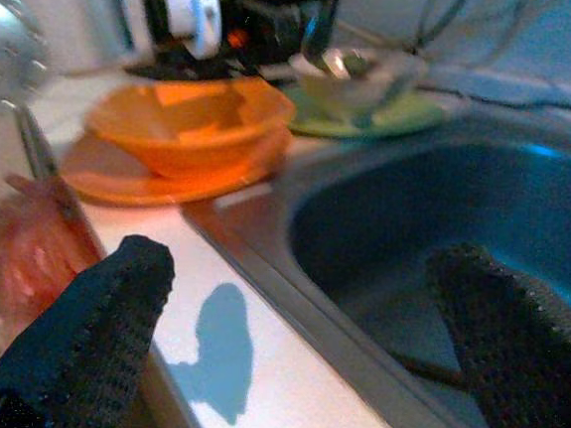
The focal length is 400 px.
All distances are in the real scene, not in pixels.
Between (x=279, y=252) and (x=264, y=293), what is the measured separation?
0.143 ft

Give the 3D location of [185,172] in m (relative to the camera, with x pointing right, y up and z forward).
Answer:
(-0.087, 0.036, 0.340)

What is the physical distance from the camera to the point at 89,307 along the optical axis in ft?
0.216

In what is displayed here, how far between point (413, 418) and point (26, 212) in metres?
0.524

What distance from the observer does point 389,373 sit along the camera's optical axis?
0.193 meters

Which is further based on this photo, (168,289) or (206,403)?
(206,403)

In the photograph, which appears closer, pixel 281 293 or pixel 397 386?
pixel 397 386

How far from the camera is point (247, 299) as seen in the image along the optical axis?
0.787 feet

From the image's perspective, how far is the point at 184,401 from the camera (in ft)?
0.607

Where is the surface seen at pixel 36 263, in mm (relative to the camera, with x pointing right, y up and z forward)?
(-315, -63, 490)

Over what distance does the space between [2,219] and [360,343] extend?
1.667 feet

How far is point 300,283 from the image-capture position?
0.252 m

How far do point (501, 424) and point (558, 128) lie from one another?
1.706ft

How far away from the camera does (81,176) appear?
36.6cm

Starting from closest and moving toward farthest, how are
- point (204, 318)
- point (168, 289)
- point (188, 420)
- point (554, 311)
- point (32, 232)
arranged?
point (554, 311), point (168, 289), point (188, 420), point (204, 318), point (32, 232)

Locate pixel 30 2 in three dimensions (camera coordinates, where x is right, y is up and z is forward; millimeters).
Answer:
(-115, 95, 176)

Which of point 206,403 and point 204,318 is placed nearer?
point 206,403

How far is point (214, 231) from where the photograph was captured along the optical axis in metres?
0.302

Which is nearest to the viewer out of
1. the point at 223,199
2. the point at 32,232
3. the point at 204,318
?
the point at 204,318

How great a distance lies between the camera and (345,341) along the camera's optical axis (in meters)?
0.211

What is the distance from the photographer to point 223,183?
1.118ft

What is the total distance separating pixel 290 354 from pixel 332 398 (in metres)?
0.032

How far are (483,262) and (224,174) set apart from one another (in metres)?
0.283
